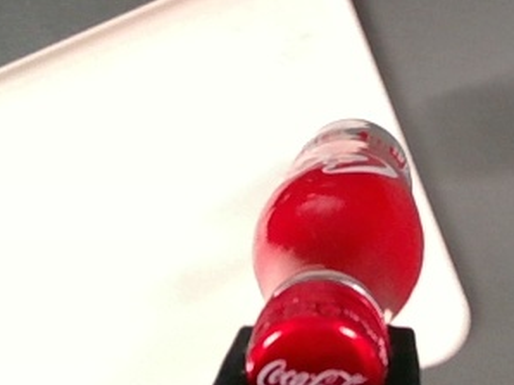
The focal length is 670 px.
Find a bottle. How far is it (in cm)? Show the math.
Position in the image: (340, 230)
Edge pixels: (253, 253), (404, 302)
Size in pixels = √((404 - 253)² + (302 - 253)²) = 159 px
Physical size ≈ 4.3 cm
Distance = focal length · physical size / size in pixels = 670 · 4.3 / 159 = 18.1 cm
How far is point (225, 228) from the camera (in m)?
0.415
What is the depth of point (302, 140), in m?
0.398
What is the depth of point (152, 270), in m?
0.425
